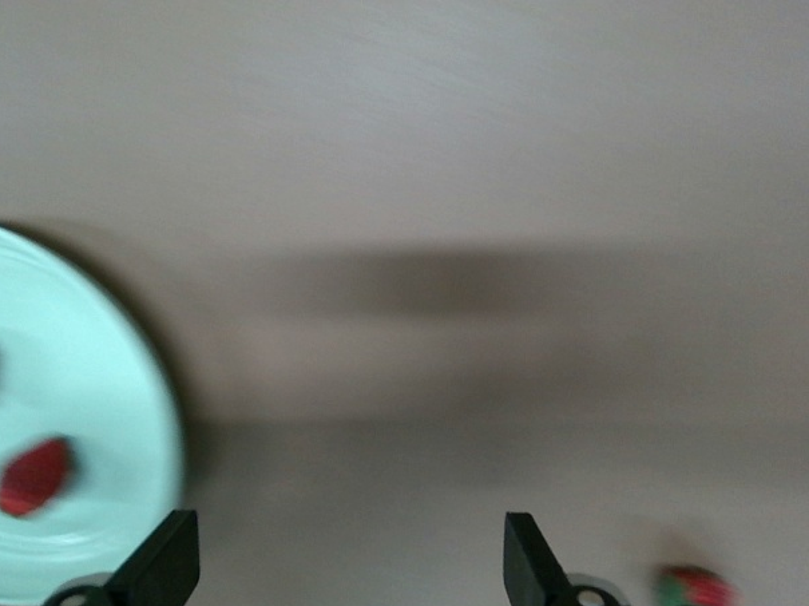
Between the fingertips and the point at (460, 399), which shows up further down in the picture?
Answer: the fingertips
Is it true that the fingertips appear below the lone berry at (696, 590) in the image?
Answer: no
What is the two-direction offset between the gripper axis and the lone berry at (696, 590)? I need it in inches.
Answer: right: 6.2 inches / down: 2.8 inches
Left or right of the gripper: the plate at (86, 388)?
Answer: left
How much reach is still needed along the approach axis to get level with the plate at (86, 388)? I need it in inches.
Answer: 3.5 inches
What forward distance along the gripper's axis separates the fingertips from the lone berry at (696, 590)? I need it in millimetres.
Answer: 74 millimetres
